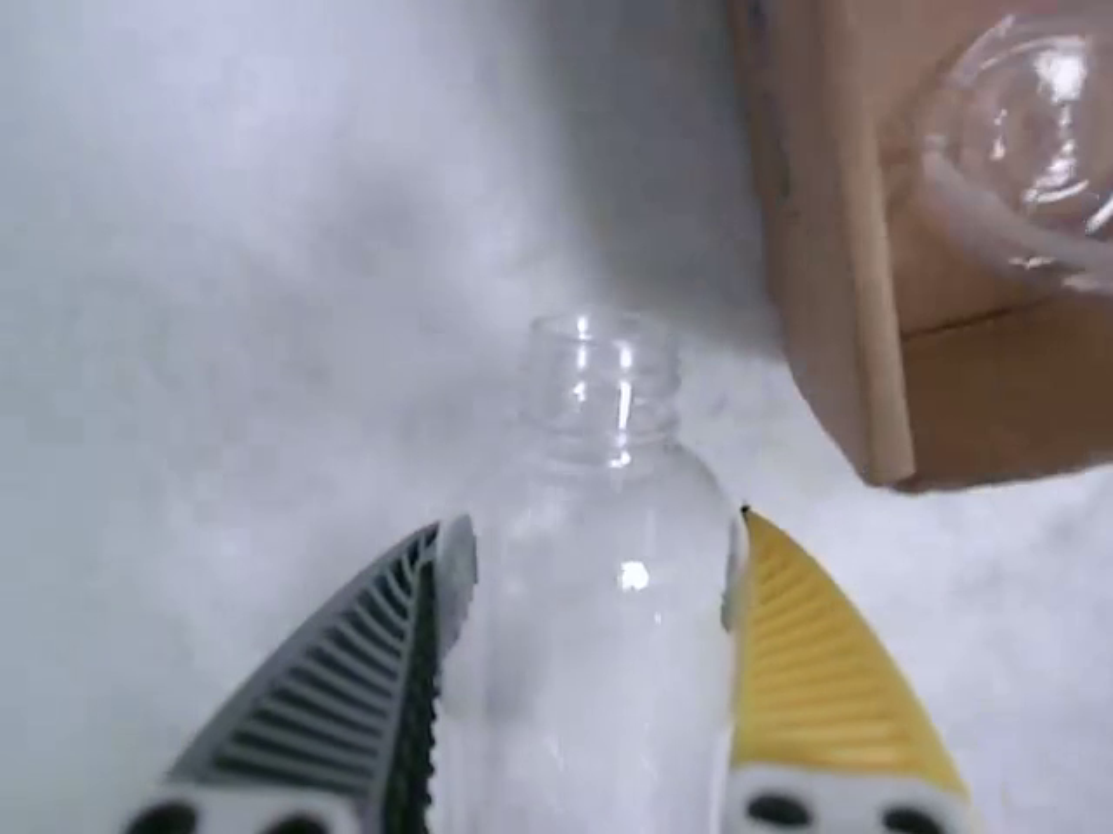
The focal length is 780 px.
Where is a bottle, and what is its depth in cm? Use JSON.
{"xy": [585, 716], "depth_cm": 9.7}
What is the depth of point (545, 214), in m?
0.140
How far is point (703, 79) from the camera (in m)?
0.131
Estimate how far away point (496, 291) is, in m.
0.145
